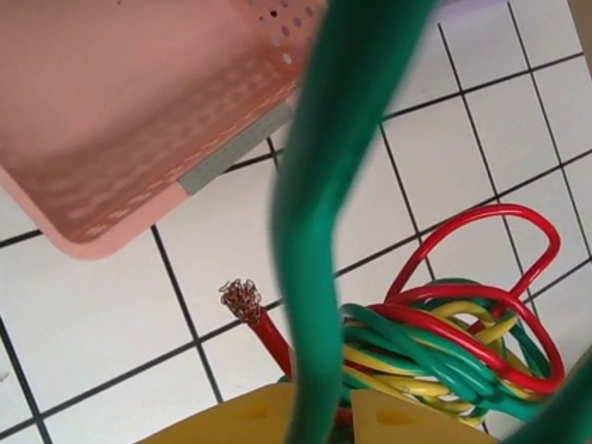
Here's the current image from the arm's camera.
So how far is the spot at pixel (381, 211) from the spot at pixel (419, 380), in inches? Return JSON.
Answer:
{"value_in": 13.4}
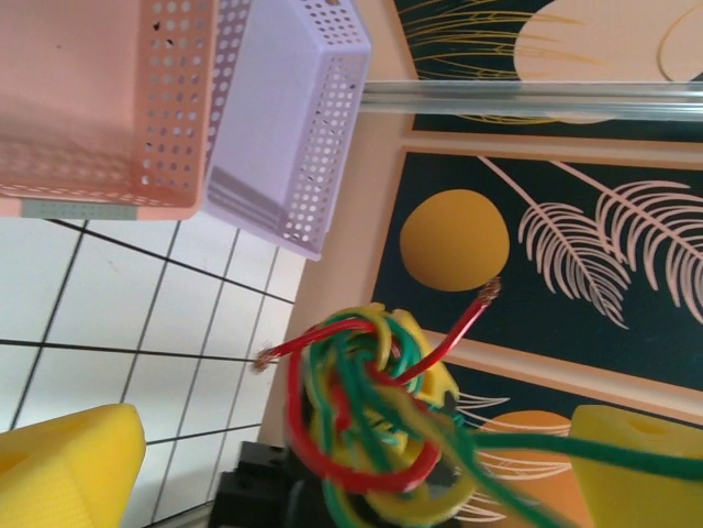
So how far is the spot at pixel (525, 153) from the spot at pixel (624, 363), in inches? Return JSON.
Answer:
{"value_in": 13.9}
